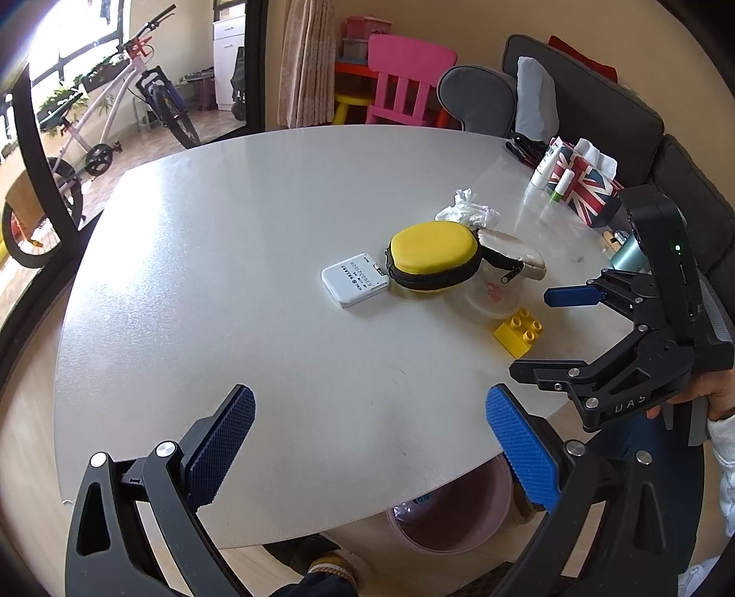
What's the actual width across the white card at pixel [350, 280]?
1.8 inches
closest to cam between the Union Jack tissue box at pixel [590, 195] and the yellow toy brick at pixel [522, 330]?
The yellow toy brick
Guess how far the white card at pixel [350, 280] is from the lens.
8.9 inches
